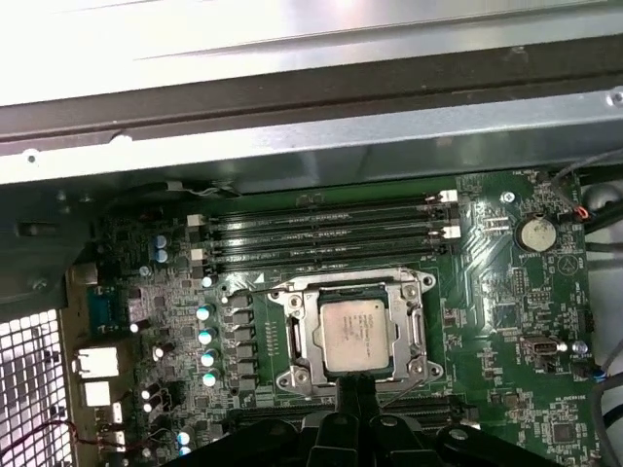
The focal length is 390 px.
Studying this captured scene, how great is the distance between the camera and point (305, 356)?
233 millimetres

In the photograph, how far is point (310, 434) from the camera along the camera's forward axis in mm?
105

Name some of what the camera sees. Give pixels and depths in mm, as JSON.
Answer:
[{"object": "cpu cover", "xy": [310, 336], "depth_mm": 233}]

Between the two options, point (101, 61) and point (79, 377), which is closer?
point (79, 377)

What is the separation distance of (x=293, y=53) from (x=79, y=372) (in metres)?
0.24

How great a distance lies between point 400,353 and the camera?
0.751ft

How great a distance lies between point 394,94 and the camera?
87 millimetres

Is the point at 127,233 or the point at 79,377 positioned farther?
the point at 127,233

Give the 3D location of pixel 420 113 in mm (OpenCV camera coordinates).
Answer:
(25, -29, 87)

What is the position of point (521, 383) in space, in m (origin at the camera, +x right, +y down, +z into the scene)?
(0.129, 0.087, 0.233)

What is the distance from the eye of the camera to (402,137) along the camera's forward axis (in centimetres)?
8.8

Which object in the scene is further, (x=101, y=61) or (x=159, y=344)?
(x=101, y=61)

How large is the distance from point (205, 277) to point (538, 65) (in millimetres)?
198

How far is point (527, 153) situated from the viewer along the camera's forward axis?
0.19m

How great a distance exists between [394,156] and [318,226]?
81 millimetres

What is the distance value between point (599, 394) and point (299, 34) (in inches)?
11.30

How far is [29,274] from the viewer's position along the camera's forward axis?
0.17 meters

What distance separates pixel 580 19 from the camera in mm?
242
